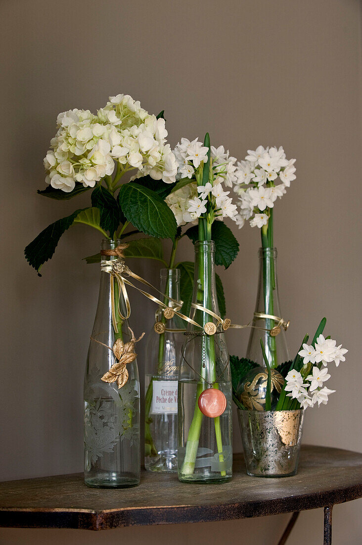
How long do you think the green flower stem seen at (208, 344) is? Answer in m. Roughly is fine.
0.43
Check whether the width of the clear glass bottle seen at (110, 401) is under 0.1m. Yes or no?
Yes
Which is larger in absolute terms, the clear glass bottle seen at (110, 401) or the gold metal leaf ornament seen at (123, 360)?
clear glass bottle
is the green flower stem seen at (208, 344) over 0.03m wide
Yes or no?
No
